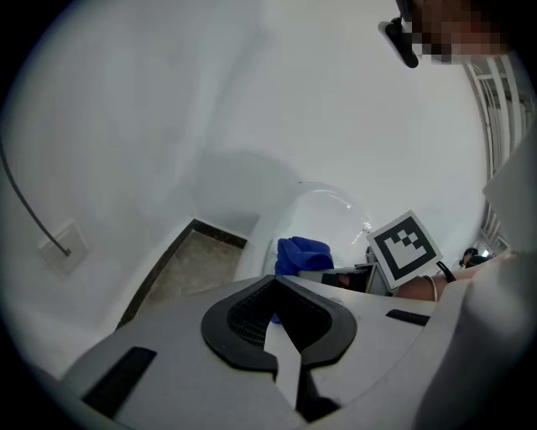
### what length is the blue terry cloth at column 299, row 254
8.7 centimeters

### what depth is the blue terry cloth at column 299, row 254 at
18.4 centimeters

